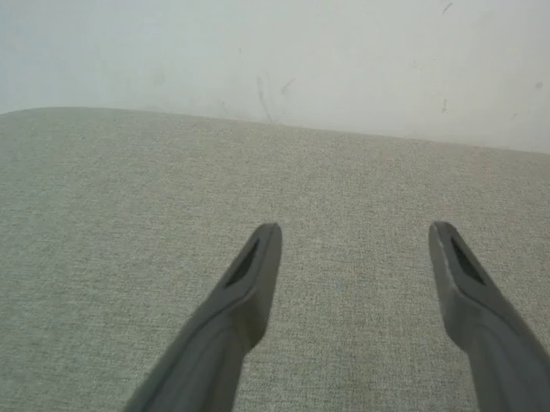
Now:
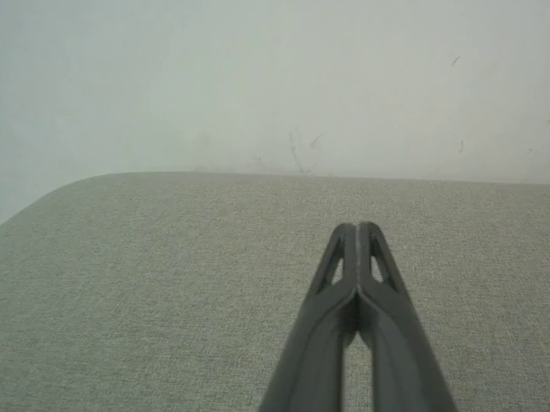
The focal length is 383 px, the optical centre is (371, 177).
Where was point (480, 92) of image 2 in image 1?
[469, 47]
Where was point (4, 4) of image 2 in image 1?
out of view
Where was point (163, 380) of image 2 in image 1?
[93, 353]
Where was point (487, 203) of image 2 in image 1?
[471, 167]
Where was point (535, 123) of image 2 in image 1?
[522, 86]
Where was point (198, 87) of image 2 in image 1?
[152, 12]
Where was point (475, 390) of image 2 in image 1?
[460, 371]
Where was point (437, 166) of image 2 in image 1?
[416, 124]
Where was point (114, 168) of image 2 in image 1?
[53, 102]
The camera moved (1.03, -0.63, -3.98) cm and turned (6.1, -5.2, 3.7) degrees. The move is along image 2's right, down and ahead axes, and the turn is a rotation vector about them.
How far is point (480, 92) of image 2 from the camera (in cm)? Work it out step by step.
Same point in image 1: (469, 47)
Lens distortion: small
With the camera's turn undone = (469, 47) rotated by (-6.1, 5.2, -3.7) degrees = (496, 81)
Shift in x = 496 − 480 = 16 px
Pixels from centre = 496 − 371 = 125 px
Depth = (focal length × move right − pixels from centre × move ahead) ÷ shift = (383 × 1.03 − 125 × (-3.98)) ÷ 16 = (394.49 − (-497.5)) ÷ 16 = 891.99 ÷ 16 = 55.7 cm
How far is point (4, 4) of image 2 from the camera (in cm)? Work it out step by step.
Same point in image 1: out of view, so can't triangulate
Estimated depth ≈ 51.1 cm
